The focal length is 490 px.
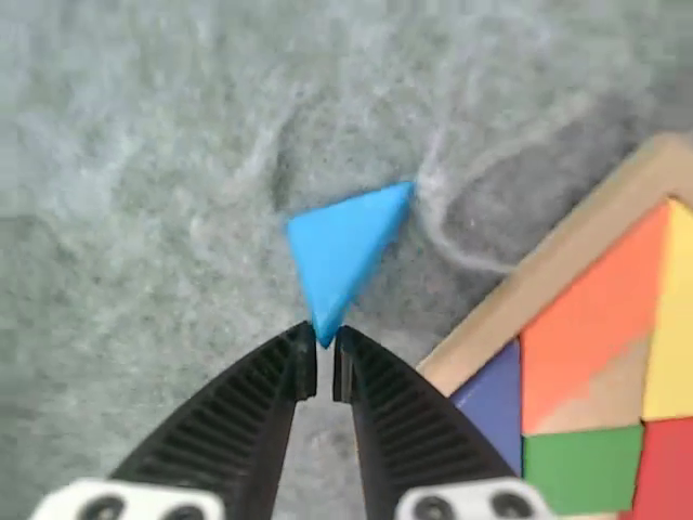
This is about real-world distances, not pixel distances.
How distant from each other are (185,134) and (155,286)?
0.045 m

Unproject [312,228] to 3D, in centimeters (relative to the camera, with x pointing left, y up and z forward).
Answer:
(0.7, 0.7, 12.5)

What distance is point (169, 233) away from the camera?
0.443 feet

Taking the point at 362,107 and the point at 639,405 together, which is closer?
the point at 362,107

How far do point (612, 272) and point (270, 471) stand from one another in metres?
0.098

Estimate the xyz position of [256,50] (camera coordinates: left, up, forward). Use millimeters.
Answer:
(20, 49, 118)

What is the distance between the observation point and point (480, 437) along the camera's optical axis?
0.292 ft

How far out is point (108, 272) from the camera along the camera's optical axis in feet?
0.458

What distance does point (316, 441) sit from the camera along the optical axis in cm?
16.2

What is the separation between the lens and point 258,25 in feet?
0.381

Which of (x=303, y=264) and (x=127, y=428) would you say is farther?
(x=127, y=428)

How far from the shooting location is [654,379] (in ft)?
0.463

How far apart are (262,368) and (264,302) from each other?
0.123 feet

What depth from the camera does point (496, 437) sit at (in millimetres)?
150

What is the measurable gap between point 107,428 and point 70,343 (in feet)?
0.106

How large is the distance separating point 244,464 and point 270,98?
0.084 meters

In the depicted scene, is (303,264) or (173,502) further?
(303,264)

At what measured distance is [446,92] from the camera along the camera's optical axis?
121 mm

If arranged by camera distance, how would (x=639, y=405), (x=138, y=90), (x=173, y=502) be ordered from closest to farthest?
(x=173, y=502), (x=138, y=90), (x=639, y=405)

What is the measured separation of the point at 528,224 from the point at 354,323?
0.184 feet

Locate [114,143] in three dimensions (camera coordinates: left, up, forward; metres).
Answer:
(0.058, 0.028, 0.127)

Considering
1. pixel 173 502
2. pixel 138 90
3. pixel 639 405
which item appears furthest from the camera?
pixel 639 405

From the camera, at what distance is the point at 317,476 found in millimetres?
168
